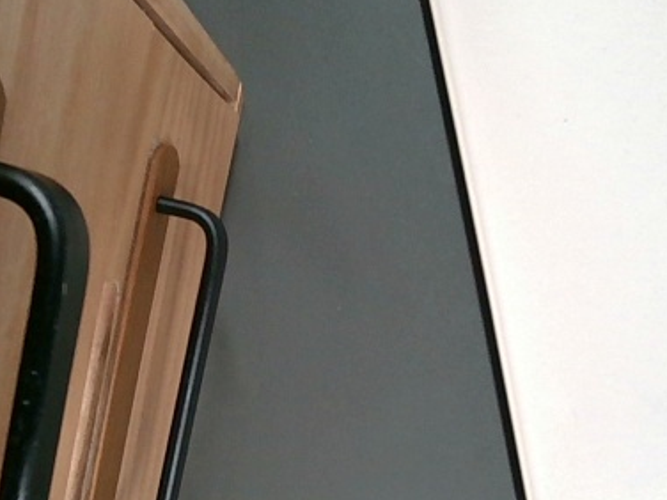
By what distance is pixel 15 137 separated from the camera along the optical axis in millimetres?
166

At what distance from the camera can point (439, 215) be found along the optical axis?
40.6 centimetres

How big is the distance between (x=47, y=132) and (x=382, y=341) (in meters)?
0.263

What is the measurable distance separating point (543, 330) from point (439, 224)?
0.277ft

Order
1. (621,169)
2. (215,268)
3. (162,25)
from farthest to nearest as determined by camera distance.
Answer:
1. (621,169)
2. (215,268)
3. (162,25)

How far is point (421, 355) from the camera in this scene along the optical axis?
405 millimetres

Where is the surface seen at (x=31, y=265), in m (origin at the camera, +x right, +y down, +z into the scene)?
(-0.083, 0.004, 0.181)

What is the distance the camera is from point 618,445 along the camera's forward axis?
1.298 feet

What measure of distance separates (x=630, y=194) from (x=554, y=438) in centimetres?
14.3

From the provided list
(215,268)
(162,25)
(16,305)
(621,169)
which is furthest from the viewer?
(621,169)

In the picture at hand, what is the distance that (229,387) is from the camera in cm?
41.3

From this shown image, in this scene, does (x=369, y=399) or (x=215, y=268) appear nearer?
(x=215, y=268)

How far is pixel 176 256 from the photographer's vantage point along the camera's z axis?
322 millimetres

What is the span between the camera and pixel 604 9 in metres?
0.401

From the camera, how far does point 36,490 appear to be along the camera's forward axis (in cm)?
13.6

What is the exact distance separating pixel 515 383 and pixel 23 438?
31.7 cm

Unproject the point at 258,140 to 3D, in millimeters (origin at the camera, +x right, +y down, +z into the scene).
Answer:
(-46, -64, 414)

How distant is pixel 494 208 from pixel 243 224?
145 millimetres

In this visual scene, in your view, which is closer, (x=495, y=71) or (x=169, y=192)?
(x=169, y=192)

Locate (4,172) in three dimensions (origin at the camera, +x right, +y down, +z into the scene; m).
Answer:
(-0.067, -0.016, 0.136)

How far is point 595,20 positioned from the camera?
401 mm

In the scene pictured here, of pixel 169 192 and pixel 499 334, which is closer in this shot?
pixel 169 192

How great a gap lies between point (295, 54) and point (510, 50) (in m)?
0.120
